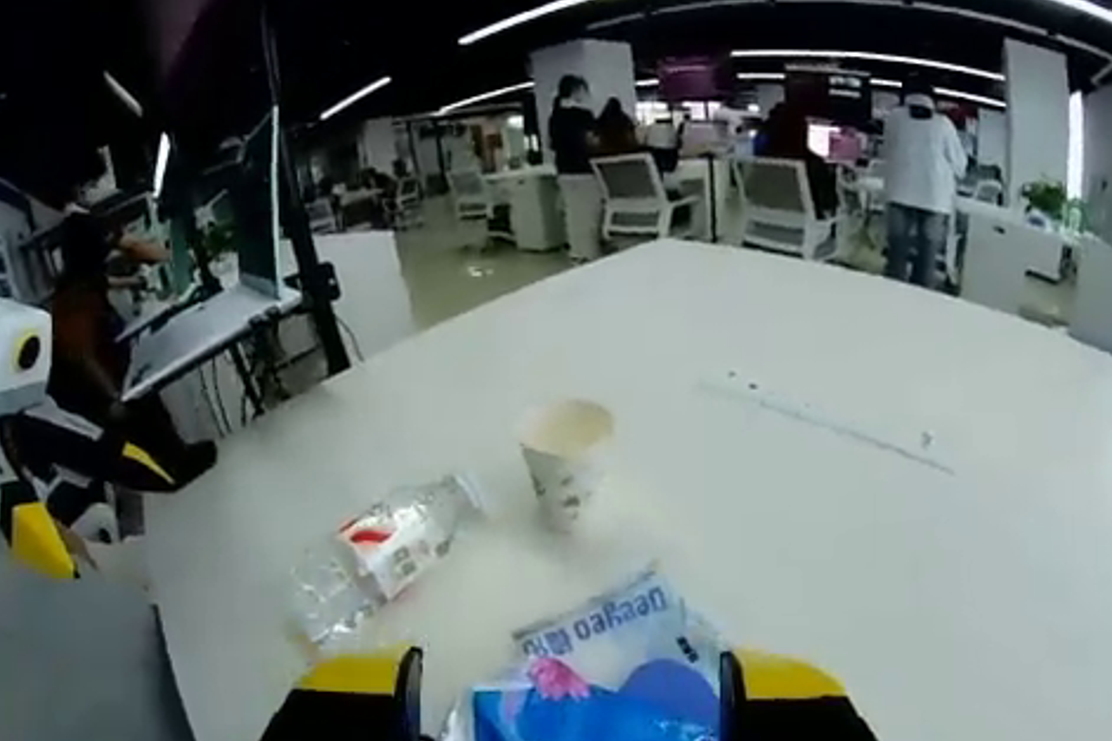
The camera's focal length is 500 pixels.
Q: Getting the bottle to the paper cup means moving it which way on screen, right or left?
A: right
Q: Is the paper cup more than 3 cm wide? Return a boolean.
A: True
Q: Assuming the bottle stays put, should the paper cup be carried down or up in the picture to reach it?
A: down
